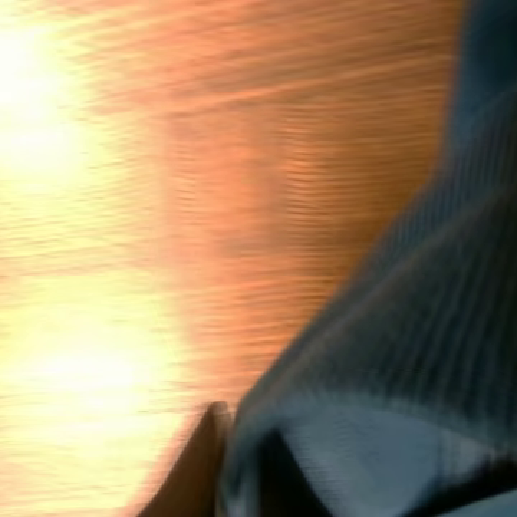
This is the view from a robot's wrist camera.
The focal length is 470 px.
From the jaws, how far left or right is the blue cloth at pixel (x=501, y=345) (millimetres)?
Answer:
Right by 43 millimetres
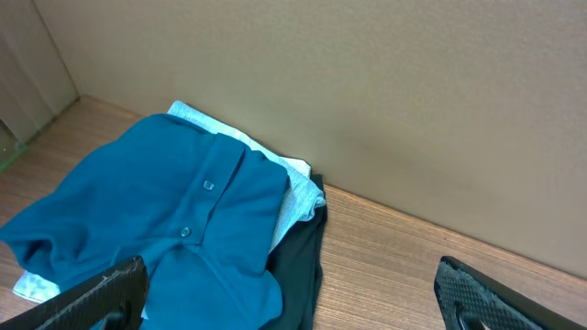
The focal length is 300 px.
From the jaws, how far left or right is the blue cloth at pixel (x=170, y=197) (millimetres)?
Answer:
Left by 129 millimetres
